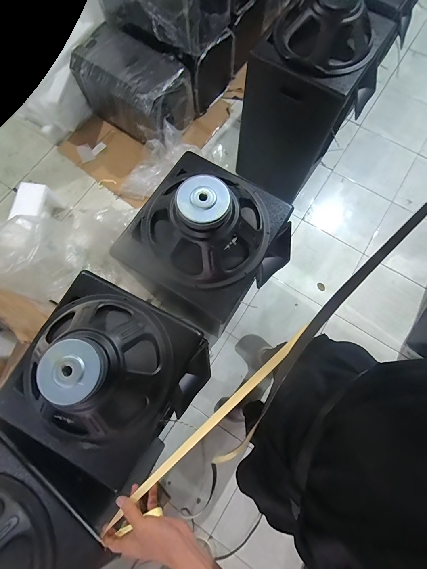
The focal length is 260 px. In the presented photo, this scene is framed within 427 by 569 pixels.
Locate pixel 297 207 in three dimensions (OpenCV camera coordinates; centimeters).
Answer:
(48.7, -44.7, 152.8)

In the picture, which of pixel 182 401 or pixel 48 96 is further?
pixel 48 96

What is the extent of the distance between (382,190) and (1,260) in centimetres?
192.6

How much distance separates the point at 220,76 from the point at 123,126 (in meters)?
0.65

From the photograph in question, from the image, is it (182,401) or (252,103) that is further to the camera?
(252,103)

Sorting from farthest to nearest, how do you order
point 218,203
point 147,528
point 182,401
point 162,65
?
1. point 162,65
2. point 182,401
3. point 218,203
4. point 147,528

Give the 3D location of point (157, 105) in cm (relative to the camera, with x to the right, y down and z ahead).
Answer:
(-28.2, -89.8, 131.8)

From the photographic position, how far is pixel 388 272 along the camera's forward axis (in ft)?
4.76

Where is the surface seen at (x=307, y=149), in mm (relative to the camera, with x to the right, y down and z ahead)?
(430, -619, 1205)

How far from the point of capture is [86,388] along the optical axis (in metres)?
0.53

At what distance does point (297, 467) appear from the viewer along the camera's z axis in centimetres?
38.6

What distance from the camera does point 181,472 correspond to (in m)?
1.23

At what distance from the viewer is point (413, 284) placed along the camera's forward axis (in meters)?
1.42

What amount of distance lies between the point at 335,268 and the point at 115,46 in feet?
5.32

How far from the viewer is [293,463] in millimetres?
394

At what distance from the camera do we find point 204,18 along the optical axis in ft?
4.02

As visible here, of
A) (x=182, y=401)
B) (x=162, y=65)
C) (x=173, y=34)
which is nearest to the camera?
(x=182, y=401)

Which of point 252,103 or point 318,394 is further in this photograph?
point 252,103

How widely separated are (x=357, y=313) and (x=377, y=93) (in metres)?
1.25

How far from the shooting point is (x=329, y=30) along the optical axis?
2.762 ft

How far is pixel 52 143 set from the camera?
1614 mm

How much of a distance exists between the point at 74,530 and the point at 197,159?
1.05m

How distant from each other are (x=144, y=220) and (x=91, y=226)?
27.92 inches
